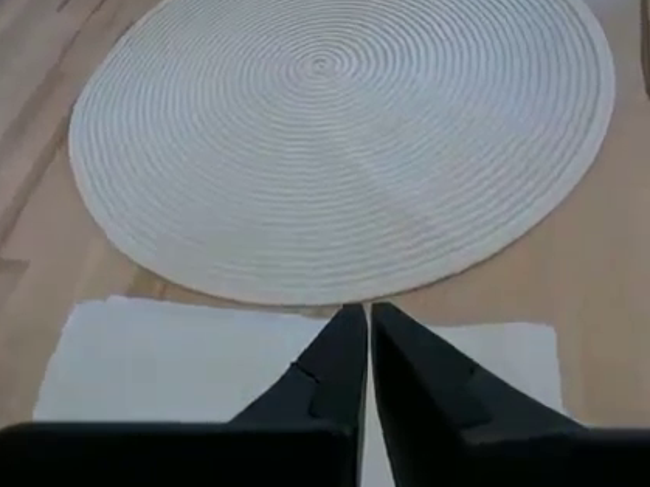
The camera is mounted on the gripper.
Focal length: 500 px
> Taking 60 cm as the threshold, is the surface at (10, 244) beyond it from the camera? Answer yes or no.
No.
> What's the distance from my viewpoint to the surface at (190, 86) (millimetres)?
About 381 mm.
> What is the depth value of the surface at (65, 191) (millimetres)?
Maybe 338 mm.
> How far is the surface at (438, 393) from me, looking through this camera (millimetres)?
About 68 mm.
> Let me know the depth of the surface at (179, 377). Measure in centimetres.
Its depth is about 25.0 cm.
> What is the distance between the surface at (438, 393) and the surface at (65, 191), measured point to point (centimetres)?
I'd say 33.7 cm.
